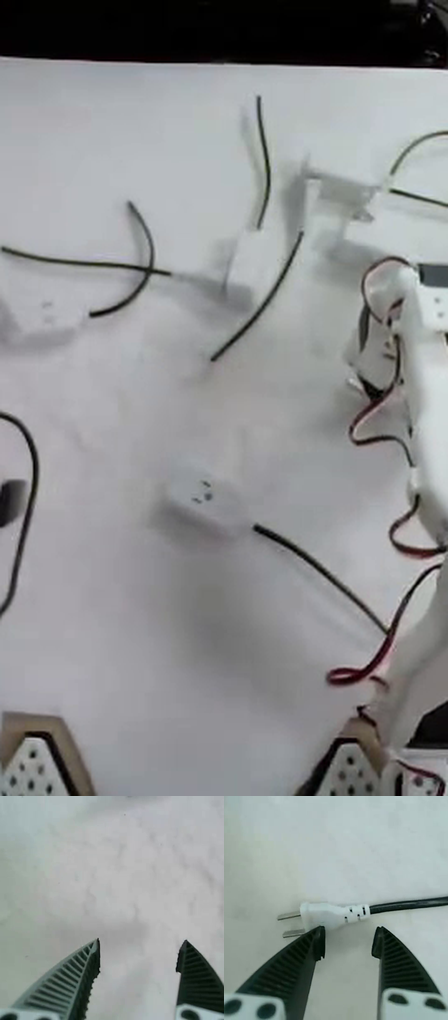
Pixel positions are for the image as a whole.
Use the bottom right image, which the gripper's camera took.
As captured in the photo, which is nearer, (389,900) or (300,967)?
(300,967)

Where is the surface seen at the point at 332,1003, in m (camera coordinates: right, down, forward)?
(-0.002, 0.073, 0.161)

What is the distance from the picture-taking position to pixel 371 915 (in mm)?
128

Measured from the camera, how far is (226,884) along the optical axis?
0.419ft

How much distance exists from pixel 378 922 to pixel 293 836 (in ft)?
0.228

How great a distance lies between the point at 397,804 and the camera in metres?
0.102

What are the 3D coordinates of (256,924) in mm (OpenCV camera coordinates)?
(-52, 11, 137)

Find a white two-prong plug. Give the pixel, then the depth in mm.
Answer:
[326, 915], 129 mm

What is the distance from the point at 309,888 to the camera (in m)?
0.124

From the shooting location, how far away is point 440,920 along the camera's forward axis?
12.6 cm

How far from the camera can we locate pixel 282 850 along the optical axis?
0.116 m

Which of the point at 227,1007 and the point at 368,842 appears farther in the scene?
the point at 368,842

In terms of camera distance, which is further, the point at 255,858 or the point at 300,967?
the point at 255,858

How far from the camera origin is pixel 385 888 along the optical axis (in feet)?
0.394

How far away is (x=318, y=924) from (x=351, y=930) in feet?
0.070

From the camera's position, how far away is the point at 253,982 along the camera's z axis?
87 mm

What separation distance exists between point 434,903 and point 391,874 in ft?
0.099

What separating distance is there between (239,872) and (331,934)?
0.066 meters
